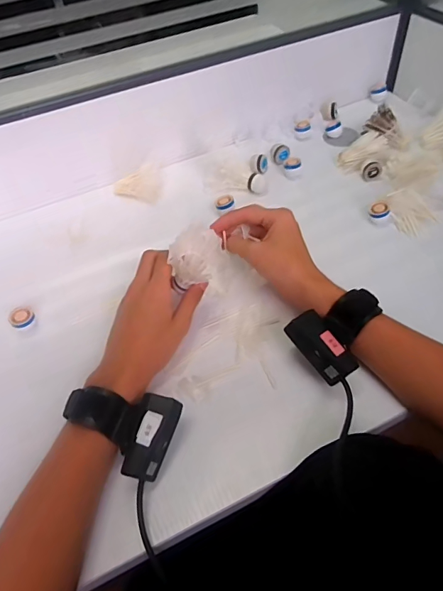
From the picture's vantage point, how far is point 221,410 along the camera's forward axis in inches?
16.04

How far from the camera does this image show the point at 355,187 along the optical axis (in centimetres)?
60.0

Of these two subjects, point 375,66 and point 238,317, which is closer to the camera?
point 238,317

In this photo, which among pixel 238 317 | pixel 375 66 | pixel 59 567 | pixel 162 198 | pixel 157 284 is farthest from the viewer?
pixel 375 66

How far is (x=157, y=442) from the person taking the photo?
1.171 ft

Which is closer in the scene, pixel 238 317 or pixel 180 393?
pixel 180 393

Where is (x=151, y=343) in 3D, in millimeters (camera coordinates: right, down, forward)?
(-67, 46, 403)

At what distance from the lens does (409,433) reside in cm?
39.9

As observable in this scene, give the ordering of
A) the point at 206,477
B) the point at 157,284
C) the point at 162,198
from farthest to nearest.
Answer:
the point at 162,198, the point at 157,284, the point at 206,477

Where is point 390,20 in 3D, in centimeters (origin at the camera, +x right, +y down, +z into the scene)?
(28.0, -45.7, 69.7)

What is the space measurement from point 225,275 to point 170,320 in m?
0.12

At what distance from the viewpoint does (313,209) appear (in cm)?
59.2

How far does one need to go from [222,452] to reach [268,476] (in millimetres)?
45

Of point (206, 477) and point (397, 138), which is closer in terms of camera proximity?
point (206, 477)

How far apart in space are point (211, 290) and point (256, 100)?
0.38m

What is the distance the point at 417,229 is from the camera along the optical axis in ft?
1.79

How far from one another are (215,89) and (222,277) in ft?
1.17

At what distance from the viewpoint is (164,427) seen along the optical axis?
1.188ft

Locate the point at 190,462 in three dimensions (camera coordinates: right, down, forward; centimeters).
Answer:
(-2.8, 15.0, 37.8)

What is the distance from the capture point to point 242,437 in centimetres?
38.8

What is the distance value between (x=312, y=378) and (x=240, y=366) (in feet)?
0.24

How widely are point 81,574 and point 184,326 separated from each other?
221 millimetres

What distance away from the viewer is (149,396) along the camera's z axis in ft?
1.23
